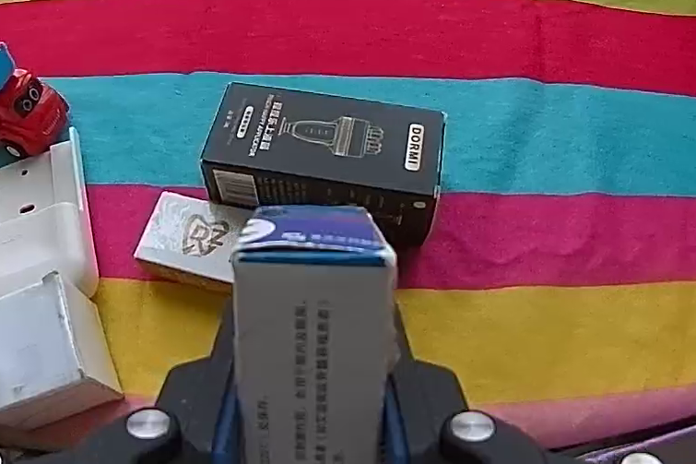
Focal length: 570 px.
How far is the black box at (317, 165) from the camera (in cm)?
19.9
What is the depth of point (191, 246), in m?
0.20
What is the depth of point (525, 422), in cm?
17.8
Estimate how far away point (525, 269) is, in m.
0.21
